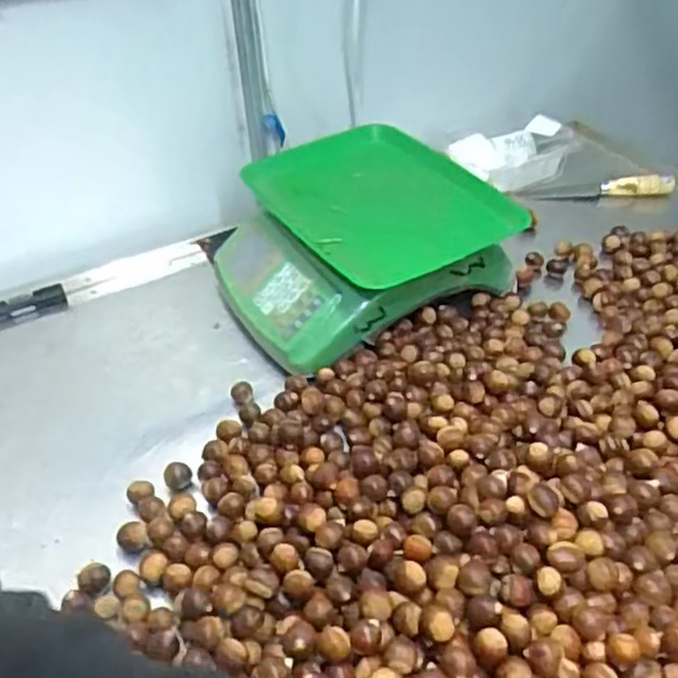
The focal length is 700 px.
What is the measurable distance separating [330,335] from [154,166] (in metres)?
0.41

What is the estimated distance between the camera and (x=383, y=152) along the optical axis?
842 millimetres

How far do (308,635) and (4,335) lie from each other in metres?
0.55

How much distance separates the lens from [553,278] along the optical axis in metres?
0.86

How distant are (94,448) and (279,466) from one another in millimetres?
193

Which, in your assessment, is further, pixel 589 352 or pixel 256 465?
pixel 589 352

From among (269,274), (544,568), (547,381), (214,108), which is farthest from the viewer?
(214,108)

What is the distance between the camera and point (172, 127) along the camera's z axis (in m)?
0.91

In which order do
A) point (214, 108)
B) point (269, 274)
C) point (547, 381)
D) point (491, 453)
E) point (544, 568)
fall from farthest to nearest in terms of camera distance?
point (214, 108), point (269, 274), point (547, 381), point (491, 453), point (544, 568)

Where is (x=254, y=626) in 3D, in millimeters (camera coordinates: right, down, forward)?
(-62, 210, 515)

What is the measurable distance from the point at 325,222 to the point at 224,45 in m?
0.22

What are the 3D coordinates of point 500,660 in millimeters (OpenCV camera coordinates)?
(106, 211, 462)

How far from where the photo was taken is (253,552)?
1.872 ft

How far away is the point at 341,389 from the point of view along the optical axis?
708 mm

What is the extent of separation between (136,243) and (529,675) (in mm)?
786

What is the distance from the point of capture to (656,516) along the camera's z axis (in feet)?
1.83

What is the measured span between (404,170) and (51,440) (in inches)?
18.99

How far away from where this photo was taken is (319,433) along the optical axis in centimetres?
66.4

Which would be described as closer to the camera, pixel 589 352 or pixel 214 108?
pixel 589 352

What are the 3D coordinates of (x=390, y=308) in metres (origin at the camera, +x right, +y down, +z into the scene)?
(0.053, -0.032, 0.730)

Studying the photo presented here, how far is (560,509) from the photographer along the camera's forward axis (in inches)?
21.11

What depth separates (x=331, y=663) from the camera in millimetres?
477

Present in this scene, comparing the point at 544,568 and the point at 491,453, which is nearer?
the point at 544,568
